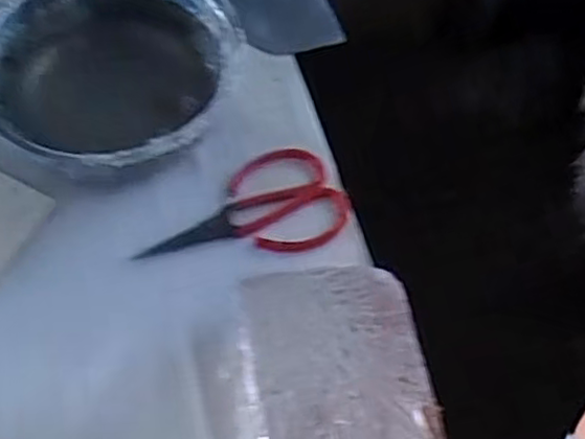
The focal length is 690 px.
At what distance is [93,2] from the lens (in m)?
0.630

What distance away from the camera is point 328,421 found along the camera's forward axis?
1.383 feet

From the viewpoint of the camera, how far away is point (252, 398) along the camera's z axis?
431mm

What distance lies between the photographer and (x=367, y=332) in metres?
0.461

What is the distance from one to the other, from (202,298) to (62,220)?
0.138 meters

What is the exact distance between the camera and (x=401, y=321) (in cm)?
46.8

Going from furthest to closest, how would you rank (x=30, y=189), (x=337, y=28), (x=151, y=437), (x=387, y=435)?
(x=337, y=28)
(x=30, y=189)
(x=151, y=437)
(x=387, y=435)

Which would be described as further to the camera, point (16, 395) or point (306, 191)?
point (306, 191)

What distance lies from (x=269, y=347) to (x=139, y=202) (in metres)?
0.197

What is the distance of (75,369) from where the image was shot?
48.3 cm

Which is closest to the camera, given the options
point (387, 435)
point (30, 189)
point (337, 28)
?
point (387, 435)

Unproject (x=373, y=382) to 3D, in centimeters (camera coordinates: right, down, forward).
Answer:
(5.0, 10.3, 44.0)

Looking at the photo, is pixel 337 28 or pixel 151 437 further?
pixel 337 28

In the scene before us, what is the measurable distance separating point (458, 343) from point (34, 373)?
3.757 feet

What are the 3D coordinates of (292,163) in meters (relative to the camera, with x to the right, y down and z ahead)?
(-0.001, -0.048, 0.603)

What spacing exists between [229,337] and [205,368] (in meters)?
0.029

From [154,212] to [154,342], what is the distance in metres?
0.122

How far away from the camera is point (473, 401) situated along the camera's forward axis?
1.509 meters

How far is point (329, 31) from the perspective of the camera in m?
0.690

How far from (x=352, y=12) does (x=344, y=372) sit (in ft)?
4.532

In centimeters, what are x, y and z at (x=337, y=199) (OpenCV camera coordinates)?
(3.7, -1.7, 58.5)

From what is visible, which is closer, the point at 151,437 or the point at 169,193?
the point at 151,437

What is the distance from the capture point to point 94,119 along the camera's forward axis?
1.932ft
